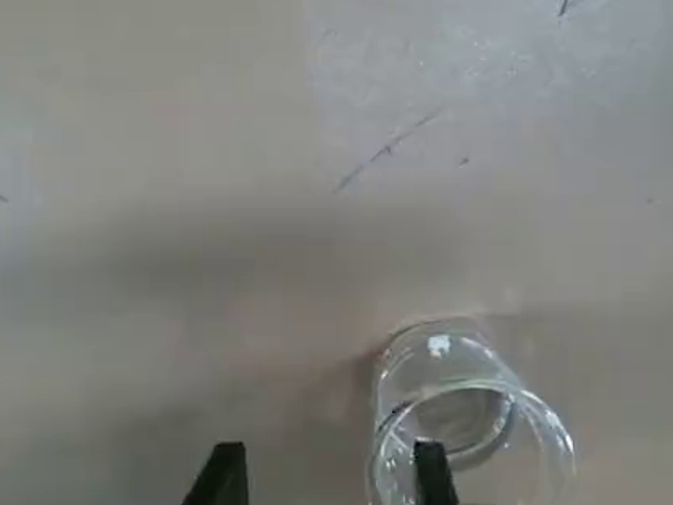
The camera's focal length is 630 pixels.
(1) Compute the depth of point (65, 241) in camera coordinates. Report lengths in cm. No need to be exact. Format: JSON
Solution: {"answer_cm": 20}
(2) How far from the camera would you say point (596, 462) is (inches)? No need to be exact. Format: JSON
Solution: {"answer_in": 8}
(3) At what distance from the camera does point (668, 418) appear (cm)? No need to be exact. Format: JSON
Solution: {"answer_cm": 20}
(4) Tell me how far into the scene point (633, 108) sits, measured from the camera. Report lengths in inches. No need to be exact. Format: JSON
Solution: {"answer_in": 7}
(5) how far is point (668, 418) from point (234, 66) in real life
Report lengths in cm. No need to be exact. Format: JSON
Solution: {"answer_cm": 18}
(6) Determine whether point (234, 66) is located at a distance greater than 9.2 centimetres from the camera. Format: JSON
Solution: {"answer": true}
